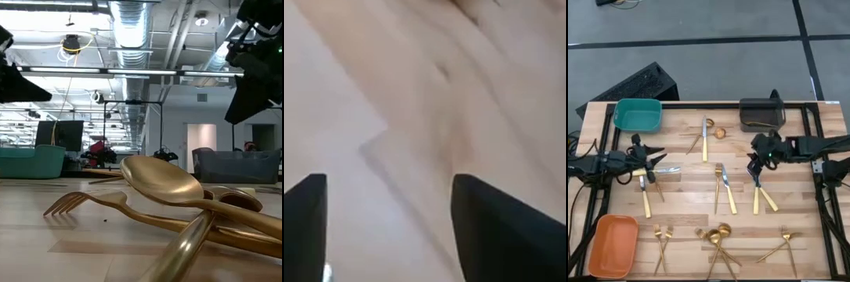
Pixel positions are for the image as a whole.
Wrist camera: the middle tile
(1) How far does the spot at column 343, row 233 lie from the point of view of this shot?
Options: 0.220m | 0.422m
Solution: 0.220m
(2) Does the spot at column 496, row 53 or the spot at column 409, row 197 sit farther from the camera?
Options: the spot at column 409, row 197 | the spot at column 496, row 53
Solution: the spot at column 496, row 53
(3) How far does the spot at column 469, row 25 lie from the point of view of this shot?
Options: 0.270m | 1.556m | 0.484m | 0.868m
Solution: 0.270m
(4) Judging from the image, how far is the spot at column 343, row 233 from the spot at column 361, row 131?
Options: 0.106m | 0.149m | 0.075m | 0.054m
Solution: 0.054m
(5) i need the depth for the spot at column 361, row 131
Options: 0.120m | 0.473m | 0.239m | 0.936m
Solution: 0.239m
